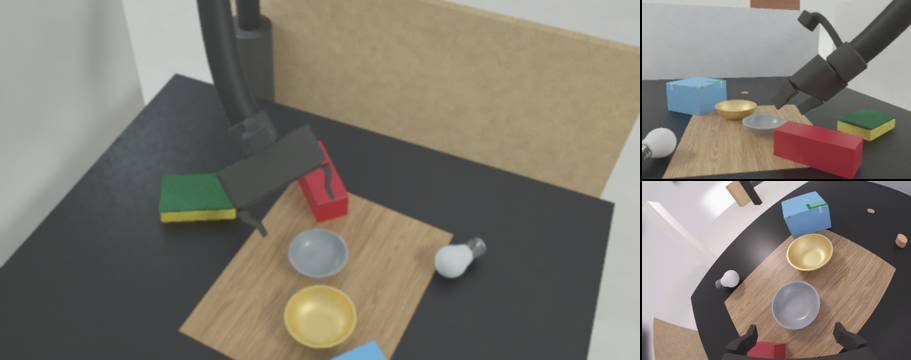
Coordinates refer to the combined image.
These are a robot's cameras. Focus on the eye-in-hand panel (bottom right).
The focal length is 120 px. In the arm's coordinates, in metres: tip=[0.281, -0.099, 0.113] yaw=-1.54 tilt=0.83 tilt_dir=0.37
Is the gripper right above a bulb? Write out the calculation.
Bulb: pixel (728, 279)
Going straight down, the gripper lands at: (805, 332)
Gap right in the image ~ -0.172 m
Gap up in the image ~ 0.115 m
Image right, in the arm's axes = (cos(yaw), sin(yaw)) = (cos(-1.54), sin(-1.54)) = (0.031, -1.000)
Image up, in the arm's axes = (-sin(yaw), cos(yaw)) = (1.000, 0.031)
Move = gap right * image right + gap up * image up = -0.172 * (0.031, -1.000) + 0.115 * (1.000, 0.031) = (0.110, 0.176) m
Goal = tip + move = (0.281, -0.099) + (0.110, 0.176) = (0.391, 0.077) m
Length of the move = sqrt(0.110**2 + 0.176**2) = 0.208 m
Lined up (within 0.02 m)? 0.208 >= 0.02, so no
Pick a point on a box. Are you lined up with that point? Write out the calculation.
Box: pixel (806, 214)
Going straight down, the gripper lands at: (805, 332)
Gap right in the image ~ 0.038 m
Gap up in the image ~ 0.231 m
Image right, in the arm's axes = (cos(yaw), sin(yaw)) = (cos(-1.54), sin(-1.54)) = (0.031, -1.000)
Image up, in the arm's axes = (-sin(yaw), cos(yaw)) = (1.000, 0.031)
Move = gap right * image right + gap up * image up = 0.038 * (0.031, -1.000) + 0.231 * (1.000, 0.031) = (0.232, -0.031) m
Goal = tip + move = (0.281, -0.099) + (0.232, -0.031) = (0.513, -0.130) m
Length of the move = sqrt(0.232**2 + (-0.031)**2) = 0.234 m
Lined up (within 0.02 m)? 0.234 >= 0.02, so no
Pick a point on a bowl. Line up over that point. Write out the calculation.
Bowl: pixel (796, 305)
Going straight down, the gripper lands at: (805, 332)
Gap right in the image ~ -0.014 m
Gap up in the image ~ 0.049 m
Image right, in the arm's axes = (cos(yaw), sin(yaw)) = (cos(-1.54), sin(-1.54)) = (0.031, -1.000)
Image up, in the arm's axes = (-sin(yaw), cos(yaw)) = (1.000, 0.031)
Move = gap right * image right + gap up * image up = -0.014 * (0.031, -1.000) + 0.049 * (1.000, 0.031) = (0.049, 0.016) m
Goal = tip + move = (0.281, -0.099) + (0.049, 0.016) = (0.330, -0.083) m
Length of the move = sqrt(0.049**2 + 0.016**2) = 0.052 m
Lined up already (within 0.02 m)? 0.052 >= 0.02, so no
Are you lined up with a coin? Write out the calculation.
Coin: pixel (870, 211)
Going straight down, the gripper lands at: (805, 332)
Gap right in the image ~ 0.241 m
Gap up in the image ~ 0.287 m
Image right, in the arm's axes = (cos(yaw), sin(yaw)) = (cos(-1.54), sin(-1.54)) = (0.031, -1.000)
Image up, in the arm's axes = (-sin(yaw), cos(yaw)) = (1.000, 0.031)
Move = gap right * image right + gap up * image up = 0.241 * (0.031, -1.000) + 0.287 * (1.000, 0.031) = (0.294, -0.232) m
Goal = tip + move = (0.281, -0.099) + (0.294, -0.232) = (0.575, -0.331) m
Length of the move = sqrt(0.294**2 + (-0.232)**2) = 0.375 m
Lined up (within 0.02 m)? 0.375 >= 0.02, so no
